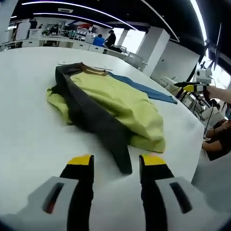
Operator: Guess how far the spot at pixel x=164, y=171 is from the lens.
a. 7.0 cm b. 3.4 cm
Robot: a.
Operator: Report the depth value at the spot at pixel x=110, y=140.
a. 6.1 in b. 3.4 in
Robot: a.
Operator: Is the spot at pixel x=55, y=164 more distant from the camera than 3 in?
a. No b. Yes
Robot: b.
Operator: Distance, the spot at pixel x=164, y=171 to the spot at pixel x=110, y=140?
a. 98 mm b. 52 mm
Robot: a.
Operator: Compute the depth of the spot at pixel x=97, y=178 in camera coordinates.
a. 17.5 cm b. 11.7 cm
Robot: b.
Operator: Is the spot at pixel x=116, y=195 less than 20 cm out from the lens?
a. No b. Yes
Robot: b.
